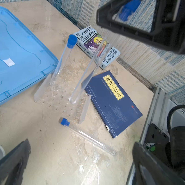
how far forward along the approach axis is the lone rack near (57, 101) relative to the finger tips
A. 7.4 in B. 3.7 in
A
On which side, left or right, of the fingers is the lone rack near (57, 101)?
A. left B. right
A
